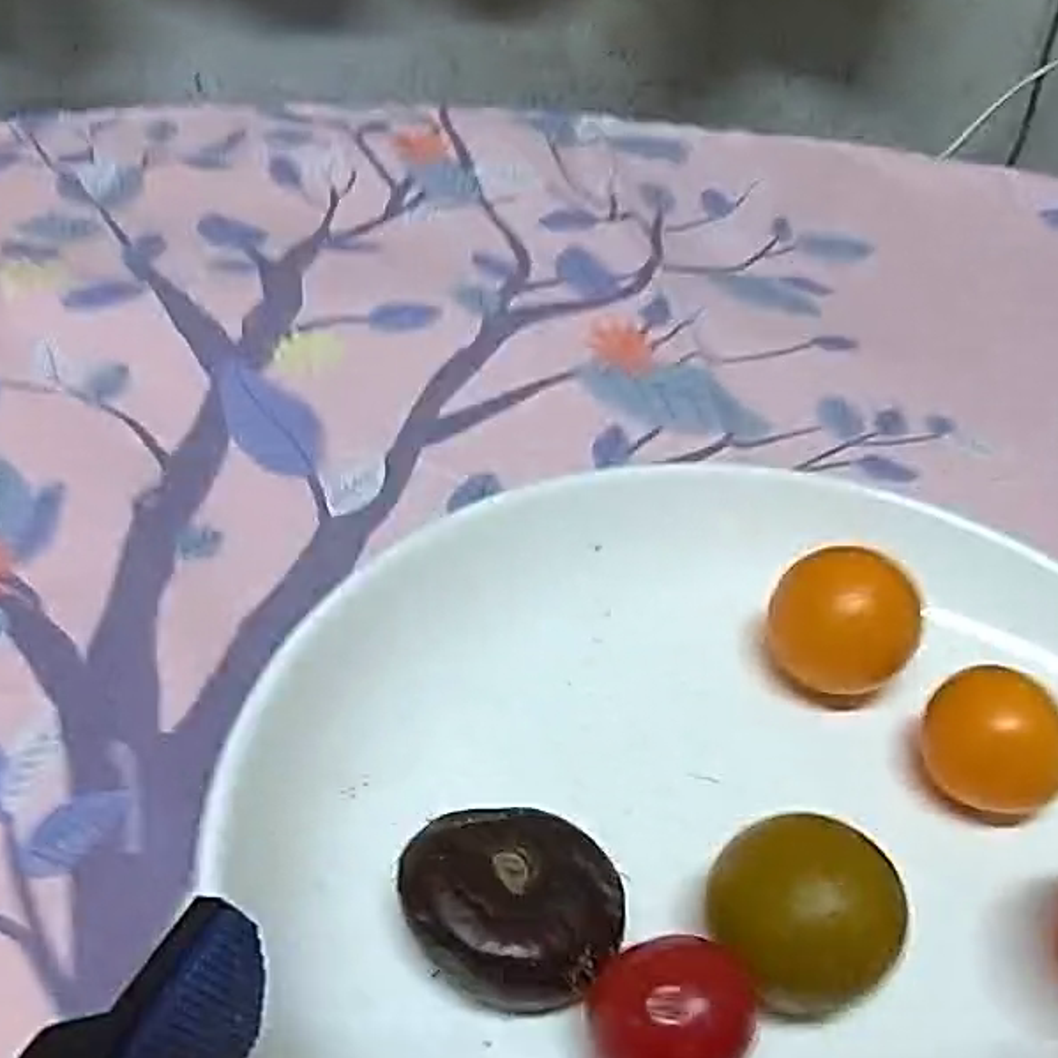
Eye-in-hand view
If the white plate at pixel (502,675) were picked up and set down at the green-yellow fruit at pixel (804,914), it would have traveled across the image to the right.
the location of the dark wrinkled fruit at pixel (513,905) relative to the green-yellow fruit at pixel (804,914), in camera left/right, up/down, forward/back: 5.1 centimetres left, 0.2 centimetres up and 0.0 centimetres forward
To place the small red tomato at pixel (670,1014) at the white plate at pixel (502,675), the robot would have to move it horizontally to the left in the image.
Pushing the white plate at pixel (502,675) to the small red tomato at pixel (670,1014) moves it, in depth from the camera, closer
